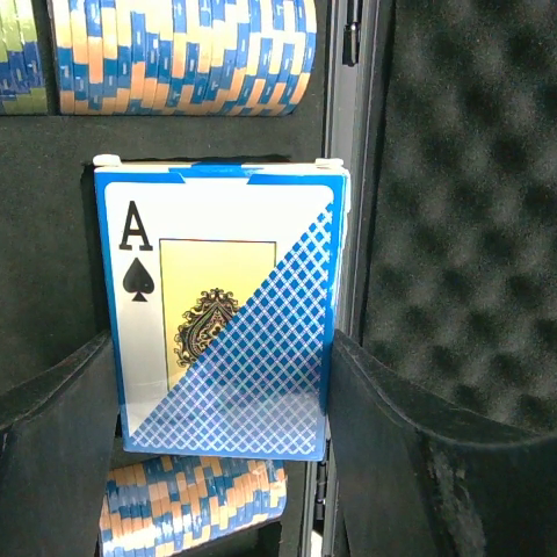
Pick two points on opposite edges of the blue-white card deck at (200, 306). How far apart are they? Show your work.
Actual size ≈ 6.2 cm
Edge pixels: (111, 305), (336, 310)
Size in pixels = √((336 - 111)² + (310 - 305)²) = 225 px
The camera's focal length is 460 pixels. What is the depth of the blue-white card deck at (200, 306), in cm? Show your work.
Distance from the camera = focal length × actual size / size in pixels = 460 × 6.2 / 225 = 12.7 cm
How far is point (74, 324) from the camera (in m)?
0.136
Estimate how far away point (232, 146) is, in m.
0.139
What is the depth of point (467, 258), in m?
0.168
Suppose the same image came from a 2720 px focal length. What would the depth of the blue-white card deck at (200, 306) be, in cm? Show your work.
Distance from the camera = focal length × actual size / size in pixels = 2720 × 6.2 / 225 = 75.0 cm
